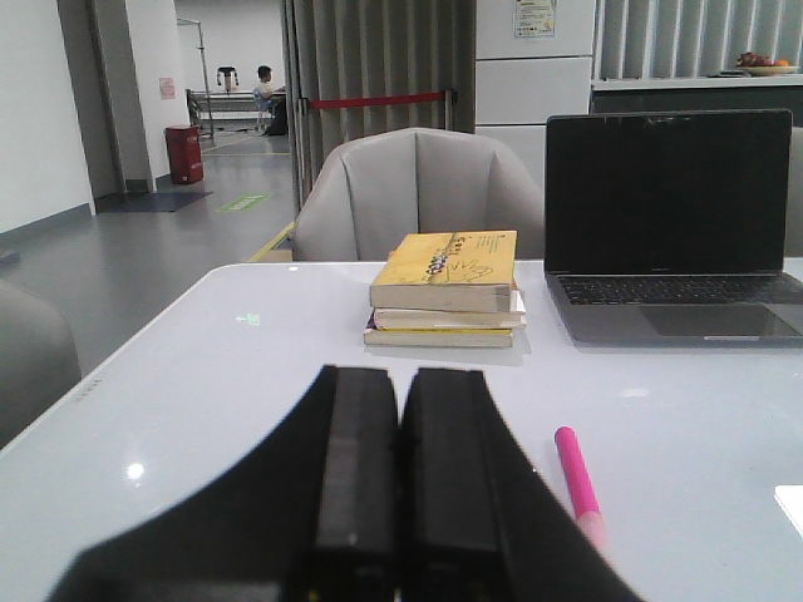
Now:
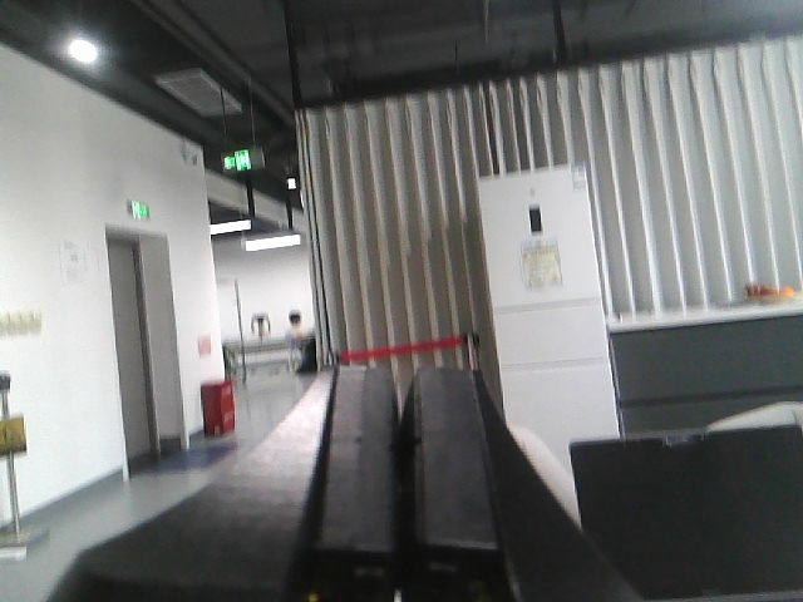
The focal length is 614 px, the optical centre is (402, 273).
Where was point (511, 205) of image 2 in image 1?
out of view
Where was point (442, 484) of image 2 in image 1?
on the gripper
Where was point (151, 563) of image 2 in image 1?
on the gripper
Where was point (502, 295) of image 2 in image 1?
[488, 43]
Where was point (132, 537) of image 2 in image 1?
on the gripper
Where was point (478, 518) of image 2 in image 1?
on the gripper
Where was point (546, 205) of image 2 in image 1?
out of view
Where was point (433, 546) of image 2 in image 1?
on the gripper
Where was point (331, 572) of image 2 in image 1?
on the gripper
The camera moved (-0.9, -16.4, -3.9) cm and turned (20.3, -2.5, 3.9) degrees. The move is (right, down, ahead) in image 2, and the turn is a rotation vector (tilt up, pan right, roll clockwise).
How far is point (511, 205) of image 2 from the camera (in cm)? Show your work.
Match in image 1: out of view, so can't triangulate
Estimated depth: about 333.3 cm
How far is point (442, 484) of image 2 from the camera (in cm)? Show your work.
Match in image 1: it moves with the camera, so can't triangulate
Estimated depth: about 8.2 cm
